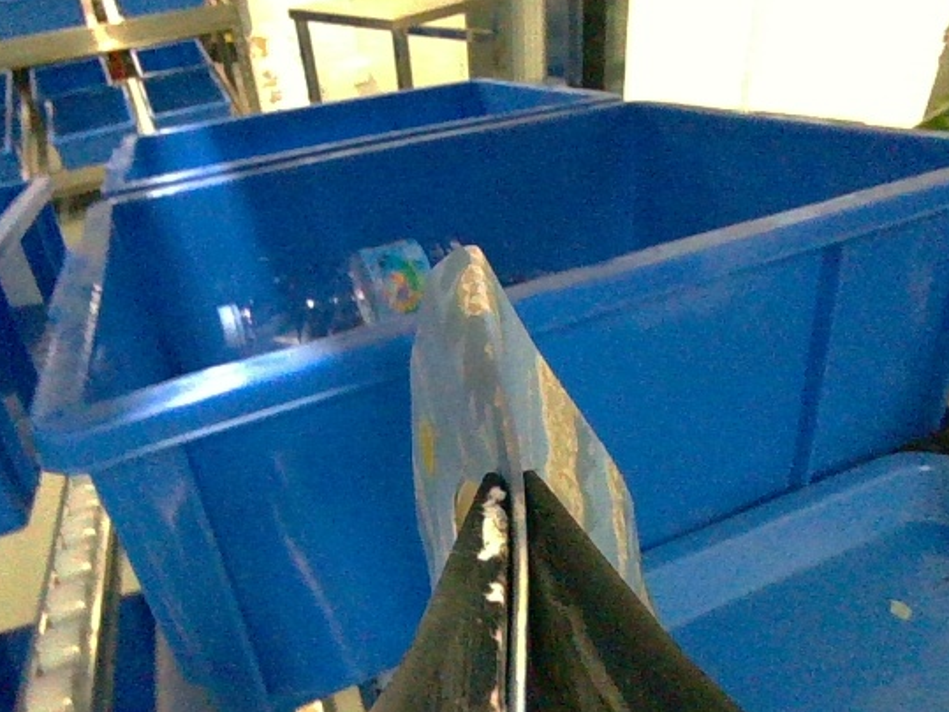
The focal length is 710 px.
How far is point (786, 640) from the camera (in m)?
0.332
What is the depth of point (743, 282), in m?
0.308
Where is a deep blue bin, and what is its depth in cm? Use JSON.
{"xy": [245, 143], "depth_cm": 85.2}
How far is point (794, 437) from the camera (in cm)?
36.6
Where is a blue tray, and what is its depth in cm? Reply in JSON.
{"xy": [833, 605], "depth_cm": 34.5}
